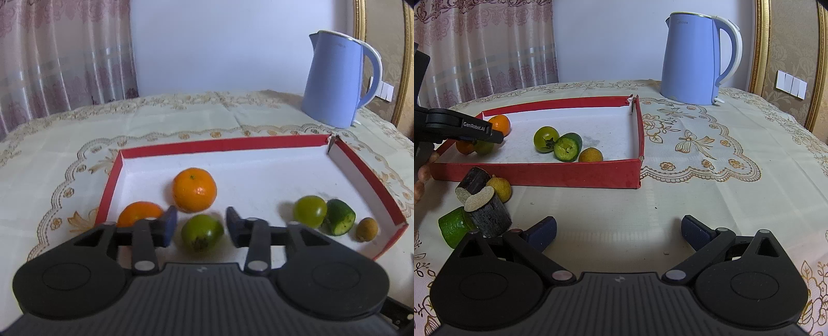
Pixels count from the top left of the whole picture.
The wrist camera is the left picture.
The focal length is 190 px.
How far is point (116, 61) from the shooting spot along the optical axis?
3.171 feet

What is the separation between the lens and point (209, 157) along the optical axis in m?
0.243

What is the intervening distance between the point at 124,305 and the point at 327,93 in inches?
19.32

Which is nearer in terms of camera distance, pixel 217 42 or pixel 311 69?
pixel 311 69

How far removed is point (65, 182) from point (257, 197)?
25.4 cm

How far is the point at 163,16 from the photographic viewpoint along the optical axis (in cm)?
83.8

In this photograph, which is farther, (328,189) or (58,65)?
(58,65)

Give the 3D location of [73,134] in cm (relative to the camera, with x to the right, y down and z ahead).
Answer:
(-26.8, -6.2, 33.7)

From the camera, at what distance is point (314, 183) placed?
8.62 inches

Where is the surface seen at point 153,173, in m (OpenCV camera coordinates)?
(-0.060, 0.012, 0.234)

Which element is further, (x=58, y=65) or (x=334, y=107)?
(x=58, y=65)

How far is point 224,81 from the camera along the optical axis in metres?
1.006

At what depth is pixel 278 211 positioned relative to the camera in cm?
18.8

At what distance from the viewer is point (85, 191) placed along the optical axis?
209 mm

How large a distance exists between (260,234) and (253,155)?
176 mm

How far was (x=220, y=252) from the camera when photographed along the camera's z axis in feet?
0.499

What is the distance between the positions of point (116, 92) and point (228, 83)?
2.238 feet
